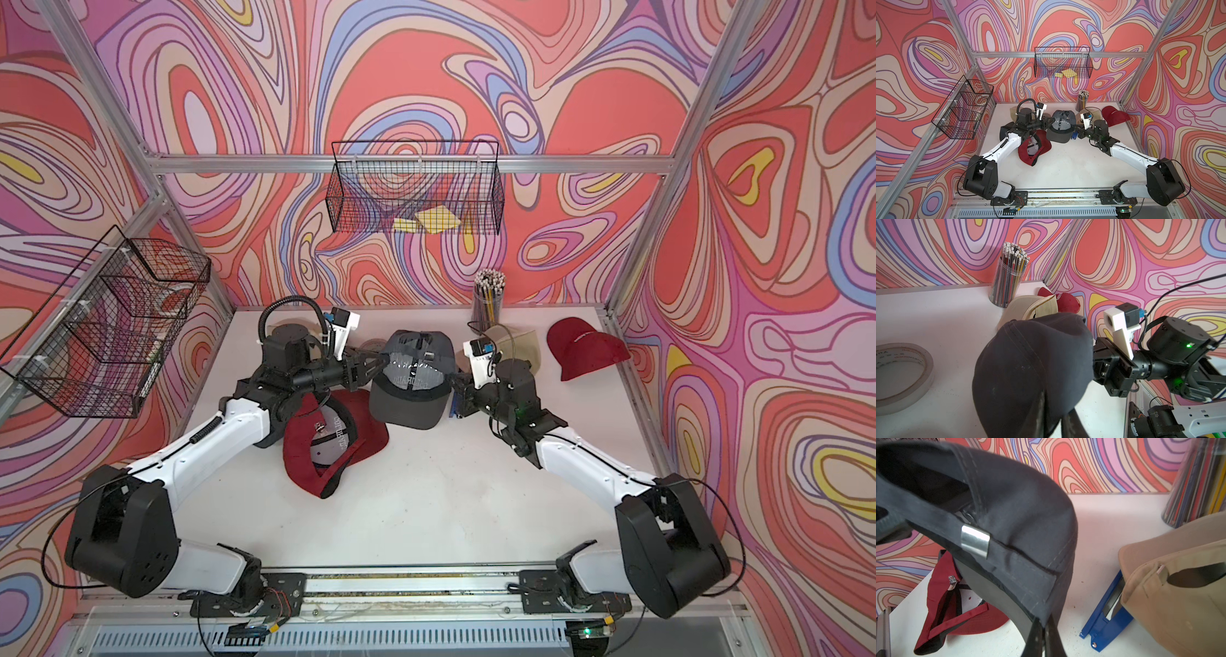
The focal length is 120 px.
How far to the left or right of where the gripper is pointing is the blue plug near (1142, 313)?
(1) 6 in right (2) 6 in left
(1)
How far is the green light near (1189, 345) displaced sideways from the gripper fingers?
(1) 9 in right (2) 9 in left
(1)
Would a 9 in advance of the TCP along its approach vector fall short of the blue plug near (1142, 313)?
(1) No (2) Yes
(1)
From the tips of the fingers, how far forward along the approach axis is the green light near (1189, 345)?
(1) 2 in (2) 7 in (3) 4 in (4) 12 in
(3)
